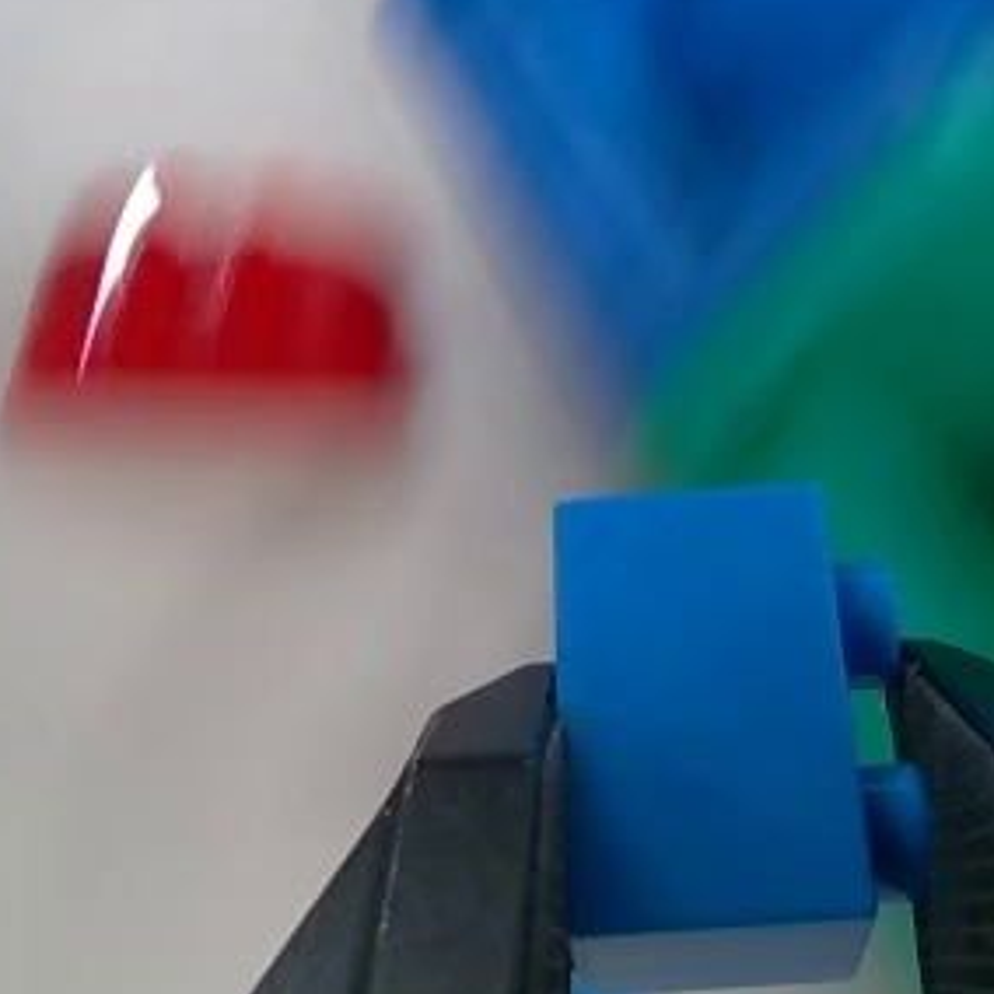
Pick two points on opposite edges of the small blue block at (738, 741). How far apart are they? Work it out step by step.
True size ≈ 3.5 cm
Opposite edges: (722, 490), (755, 986)
Apparent size = √((755 - 722)² + (986 - 490)²) = 497 px
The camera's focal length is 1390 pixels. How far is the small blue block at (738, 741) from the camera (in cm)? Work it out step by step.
Distance from the camera = focal length × true size / apparent size = 1390 × 3.5 / 497 = 9.8 cm
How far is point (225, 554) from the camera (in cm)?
21.2
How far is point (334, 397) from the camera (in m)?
0.23
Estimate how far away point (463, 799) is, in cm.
7.6
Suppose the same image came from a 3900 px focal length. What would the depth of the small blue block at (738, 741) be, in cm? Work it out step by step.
Distance from the camera = focal length × true size / apparent size = 3900 × 3.5 / 497 = 27.5 cm
